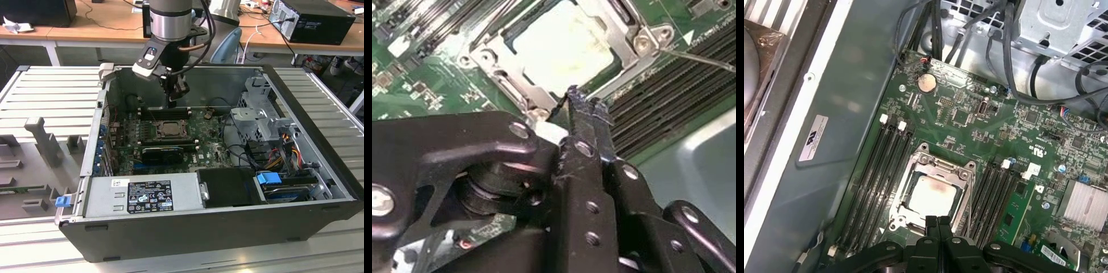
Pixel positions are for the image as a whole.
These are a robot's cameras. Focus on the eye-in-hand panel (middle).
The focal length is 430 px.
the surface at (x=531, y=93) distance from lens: 241 mm
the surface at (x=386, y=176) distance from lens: 75 mm
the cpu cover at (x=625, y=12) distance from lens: 220 mm
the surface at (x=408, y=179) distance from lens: 77 mm
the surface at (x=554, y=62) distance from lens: 230 mm
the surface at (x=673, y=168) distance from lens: 253 mm
